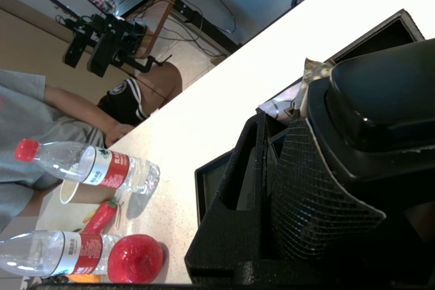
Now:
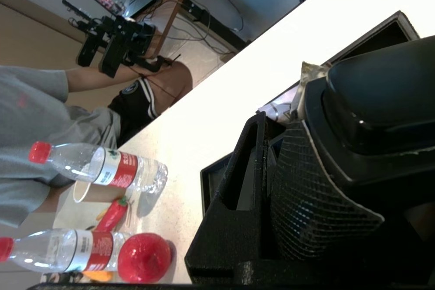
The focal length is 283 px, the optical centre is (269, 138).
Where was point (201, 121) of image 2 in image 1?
[195, 121]
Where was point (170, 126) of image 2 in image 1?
[162, 126]
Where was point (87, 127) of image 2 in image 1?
[72, 127]
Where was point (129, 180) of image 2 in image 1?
[120, 180]
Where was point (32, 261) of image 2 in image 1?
[15, 264]
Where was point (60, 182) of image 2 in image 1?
[44, 184]
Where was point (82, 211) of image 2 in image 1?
[68, 213]
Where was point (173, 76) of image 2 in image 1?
[162, 77]
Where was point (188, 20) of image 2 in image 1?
[178, 21]
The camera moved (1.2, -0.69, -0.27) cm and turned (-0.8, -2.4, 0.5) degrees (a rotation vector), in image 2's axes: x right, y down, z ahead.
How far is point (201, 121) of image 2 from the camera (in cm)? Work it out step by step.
In image 1: (195, 121)
Lens distortion: small
Corrected for the turn = (195, 121) rotated by (0.8, 2.4, -0.5) degrees = (207, 118)
Shift in x = 207 - 201 = 6 px, too small to triangulate
Depth by eye ~ 53.2 cm
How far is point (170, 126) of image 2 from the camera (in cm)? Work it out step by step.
In image 1: (162, 126)
Lens distortion: small
Corrected for the turn = (162, 126) rotated by (0.8, 2.4, -0.5) degrees = (175, 123)
Shift in x = 175 - 170 = 5 px, too small to triangulate
Depth by eye ~ 60.7 cm
